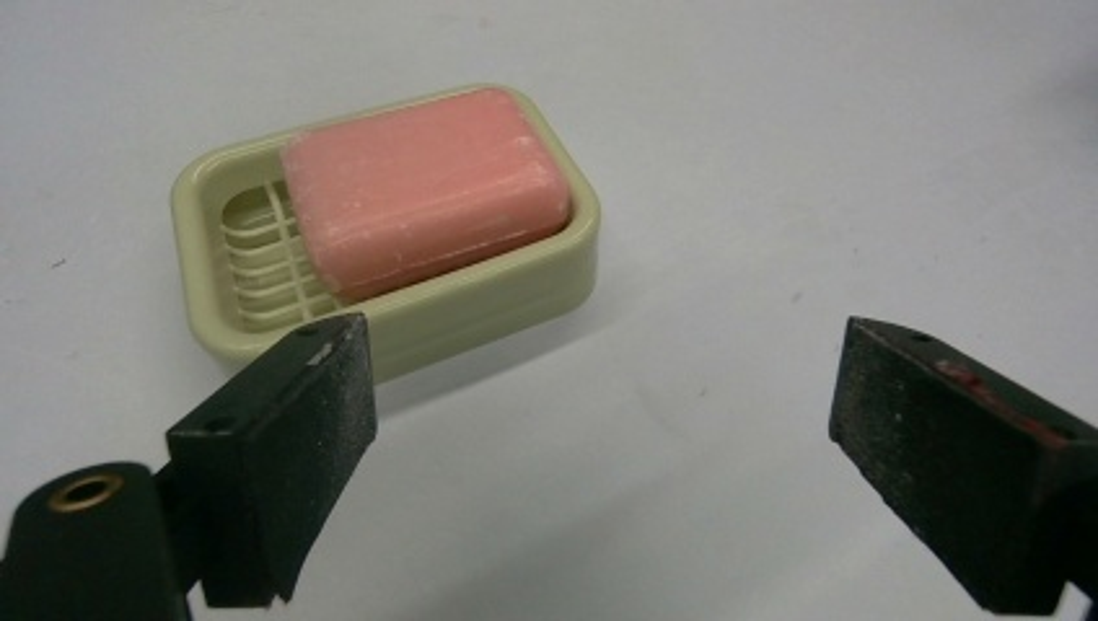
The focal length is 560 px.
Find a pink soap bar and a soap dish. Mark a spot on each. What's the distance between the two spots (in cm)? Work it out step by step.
Pink soap bar: at (428, 185), depth: about 16.0 cm
Soap dish: at (252, 288), depth: about 17.0 cm
Gap across the image: about 6.3 cm
Depth gap = 17.0 - 16.0 = 1.0 cm
Distance = sqrt(gap across the image^2 + depth gap^2) = sqrt(6.3^2 + 1.0^2) = 6.4 cm
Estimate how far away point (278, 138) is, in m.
0.186
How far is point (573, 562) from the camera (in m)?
0.151
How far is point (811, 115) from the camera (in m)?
0.258
